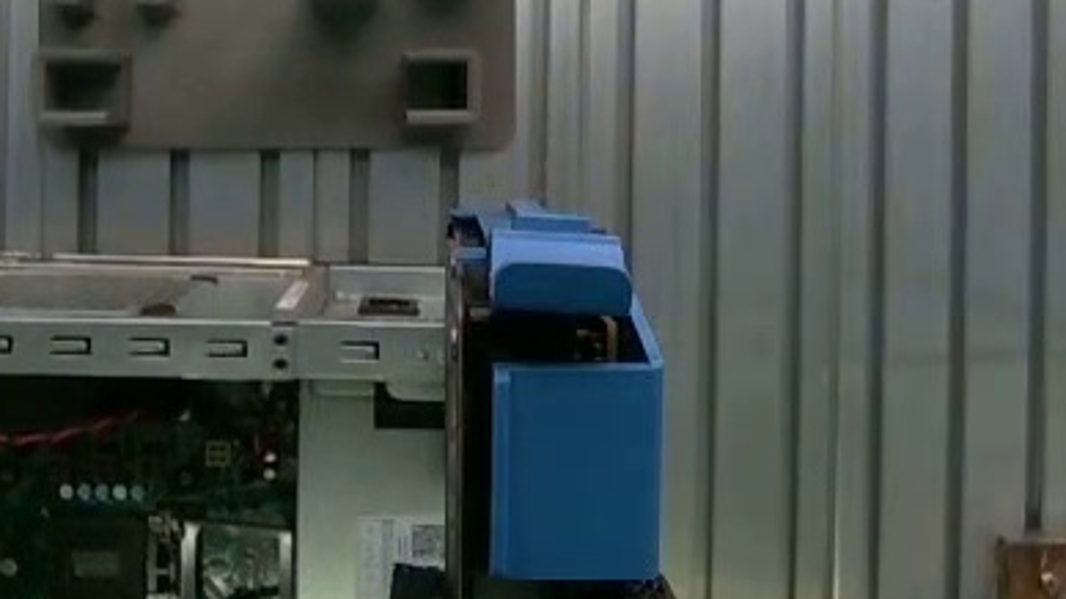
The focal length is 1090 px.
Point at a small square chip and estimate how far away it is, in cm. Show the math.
Position in the image: (97, 553)
Edges: (56, 564), (144, 564)
Size in pixels = 144 - 56 = 88 px
True size ~ 3.7 cm
Distance = focal length * true size / size in pixels = 1090 * 3.7 / 88 = 45.8 cm
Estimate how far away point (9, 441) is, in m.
0.453
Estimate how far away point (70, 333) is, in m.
0.307
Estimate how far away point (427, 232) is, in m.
0.485
